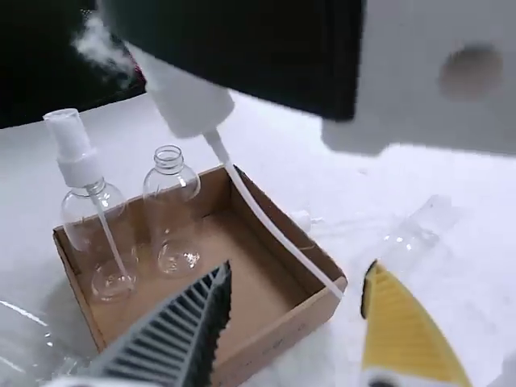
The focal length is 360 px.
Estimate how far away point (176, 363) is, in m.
0.083
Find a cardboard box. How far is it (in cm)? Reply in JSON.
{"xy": [280, 302], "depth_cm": 34.5}
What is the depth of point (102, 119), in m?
0.614
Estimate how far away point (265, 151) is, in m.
0.540
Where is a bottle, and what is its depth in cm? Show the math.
Pixel: (171, 185)
Edge pixels: (145, 210), (194, 210)
Size in the image = 194 - 145 = 49 px
Real size ~ 4.4 cm
Distance = focal length * real size / size in the image = 360 * 4.4 / 49 = 32.3 cm
